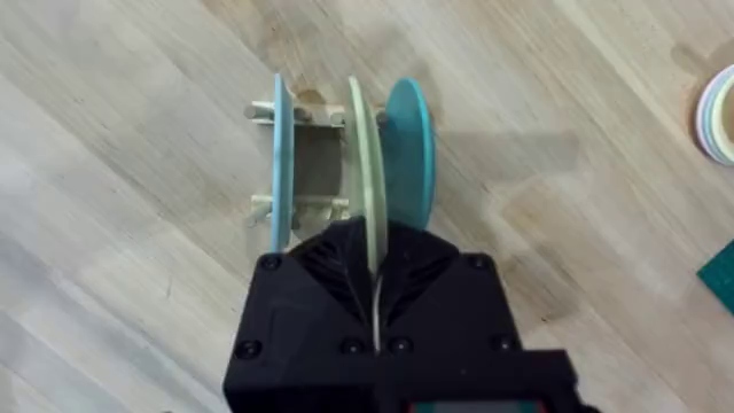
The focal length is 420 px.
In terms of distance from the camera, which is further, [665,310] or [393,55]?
[665,310]

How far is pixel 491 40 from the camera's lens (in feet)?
1.01

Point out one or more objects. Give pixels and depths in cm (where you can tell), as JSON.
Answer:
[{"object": "teal plate", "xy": [410, 145], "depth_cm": 22.4}, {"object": "light blue plate", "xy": [279, 161], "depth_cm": 19.8}, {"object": "cream-yellow plate", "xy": [366, 149]}, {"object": "small wooden dish rack", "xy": [301, 115]}]

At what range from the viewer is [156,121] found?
0.31 metres

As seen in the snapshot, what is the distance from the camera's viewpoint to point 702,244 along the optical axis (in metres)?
0.34

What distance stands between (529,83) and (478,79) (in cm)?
3.9

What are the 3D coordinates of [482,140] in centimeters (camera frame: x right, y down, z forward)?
(8.4, -4.6, 32.1)

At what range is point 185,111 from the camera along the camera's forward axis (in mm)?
309

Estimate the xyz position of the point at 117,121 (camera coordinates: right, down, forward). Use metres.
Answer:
(-0.187, -0.059, 0.308)

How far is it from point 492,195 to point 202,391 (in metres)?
0.29

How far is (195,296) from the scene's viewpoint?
334 millimetres

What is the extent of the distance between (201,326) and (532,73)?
0.33m

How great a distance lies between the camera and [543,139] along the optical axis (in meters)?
0.32

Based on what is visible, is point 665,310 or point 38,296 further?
point 665,310

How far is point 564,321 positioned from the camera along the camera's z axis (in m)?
0.35

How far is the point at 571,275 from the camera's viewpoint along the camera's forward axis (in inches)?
13.52

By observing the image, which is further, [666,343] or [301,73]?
[666,343]

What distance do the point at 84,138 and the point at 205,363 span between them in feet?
0.65
